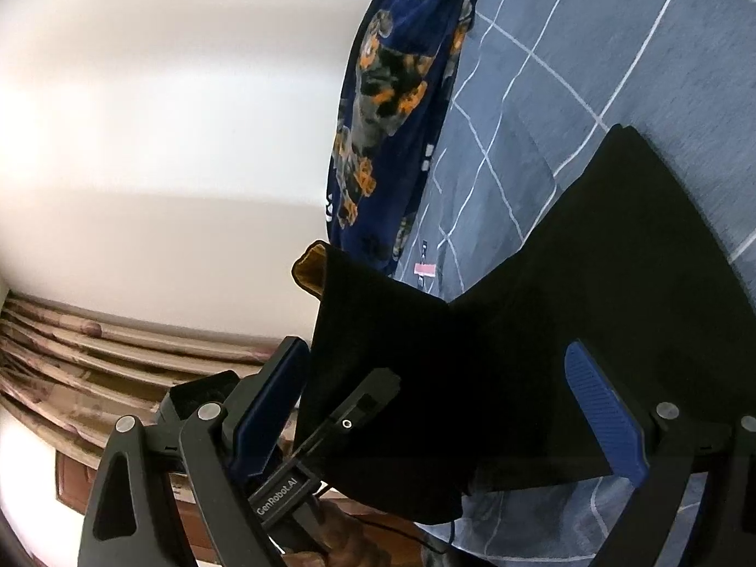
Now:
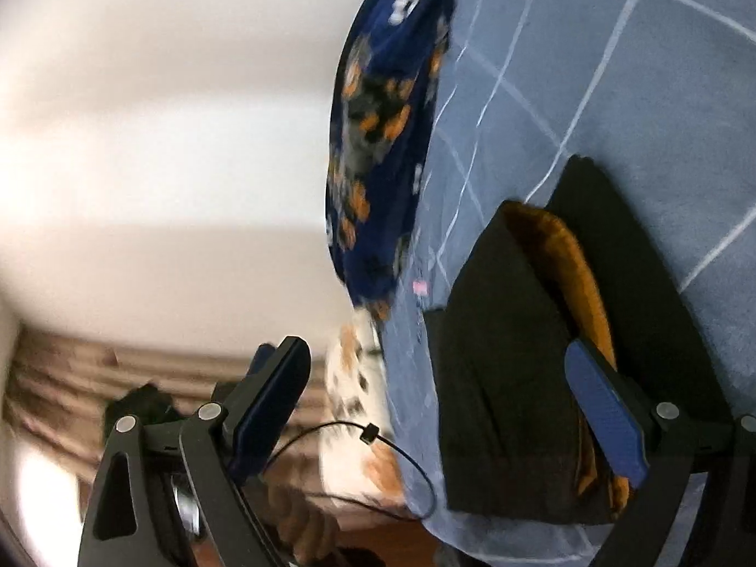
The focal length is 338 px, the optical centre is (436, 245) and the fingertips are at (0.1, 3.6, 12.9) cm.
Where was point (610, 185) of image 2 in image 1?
[657, 155]
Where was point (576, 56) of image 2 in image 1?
[618, 33]
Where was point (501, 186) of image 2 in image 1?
[528, 159]
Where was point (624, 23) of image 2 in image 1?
[668, 5]
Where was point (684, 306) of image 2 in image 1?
[734, 277]
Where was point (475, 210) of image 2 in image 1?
[495, 185]
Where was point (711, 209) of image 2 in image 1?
out of view
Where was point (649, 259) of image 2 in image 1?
[700, 228]
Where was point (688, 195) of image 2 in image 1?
[740, 166]
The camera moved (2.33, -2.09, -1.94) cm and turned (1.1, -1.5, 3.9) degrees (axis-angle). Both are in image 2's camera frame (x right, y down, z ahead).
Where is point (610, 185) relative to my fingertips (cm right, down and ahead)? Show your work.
Match in image 1: (657, 155)
Lens distortion: too large to triangulate
Depth by eye ≈ 16.5 cm
Right of the camera ≈ 9.5 cm
Down from the camera ≈ -3.3 cm
Offset = (right, down, depth) − fingertips = (9.5, -3.3, 16.5) − (0.1, 3.6, 12.9) = (9.4, -6.9, 3.6) cm
Between the fingers? no
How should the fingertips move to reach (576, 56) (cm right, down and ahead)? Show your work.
Match in image 1: (618, 33)
Lens distortion: too large to triangulate
Depth by eye ≈ 19.0 cm
Right of the camera ≈ 9.6 cm
Down from the camera ≈ -13.0 cm
Offset = (right, down, depth) − fingertips = (9.6, -13.0, 19.0) − (0.1, 3.6, 12.9) = (9.5, -16.6, 6.1) cm
Between the fingers? no
